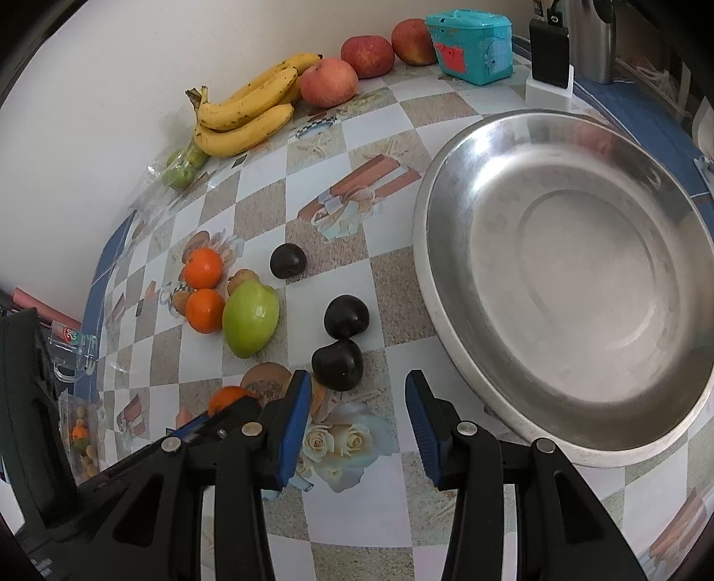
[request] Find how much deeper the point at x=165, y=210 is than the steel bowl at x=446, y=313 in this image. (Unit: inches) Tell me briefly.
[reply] The extra depth of the point at x=165, y=210 over the steel bowl at x=446, y=313 is 9.7 inches.
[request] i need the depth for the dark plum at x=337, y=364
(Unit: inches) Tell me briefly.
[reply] From the viewpoint of this photo, the dark plum at x=337, y=364 is 5.6 inches away.
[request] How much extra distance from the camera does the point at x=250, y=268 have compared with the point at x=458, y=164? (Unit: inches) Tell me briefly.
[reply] The point at x=250, y=268 is farther from the camera than the point at x=458, y=164 by 2.8 inches.
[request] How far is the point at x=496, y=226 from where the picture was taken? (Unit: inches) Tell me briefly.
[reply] The depth of the point at x=496, y=226 is 6.0 inches.
